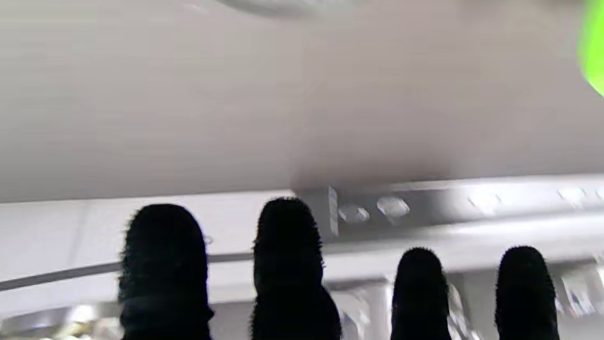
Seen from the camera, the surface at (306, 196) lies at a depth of 45.9 centimeters.
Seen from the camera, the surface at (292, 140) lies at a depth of 34.5 centimeters.
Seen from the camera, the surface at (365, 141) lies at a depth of 34.5 centimeters.
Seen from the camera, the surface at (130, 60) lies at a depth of 25.0 centimeters.
